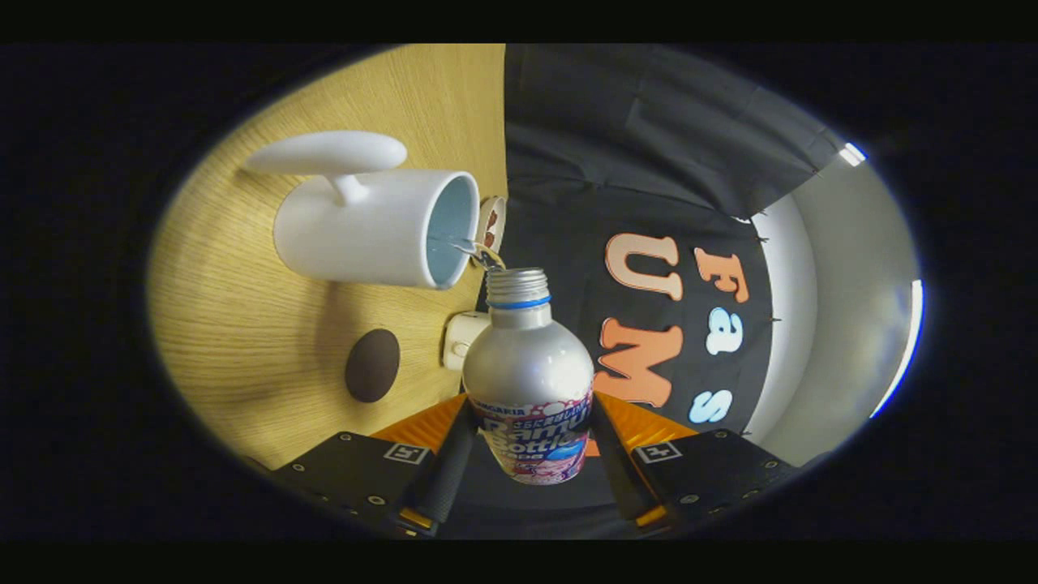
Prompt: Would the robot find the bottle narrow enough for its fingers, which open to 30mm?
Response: No.

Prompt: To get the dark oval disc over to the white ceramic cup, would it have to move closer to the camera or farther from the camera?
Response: Closer.

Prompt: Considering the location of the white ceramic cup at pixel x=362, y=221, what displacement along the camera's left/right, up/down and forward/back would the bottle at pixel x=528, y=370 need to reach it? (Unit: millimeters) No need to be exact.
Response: Left 65mm / up 67mm / back 17mm.

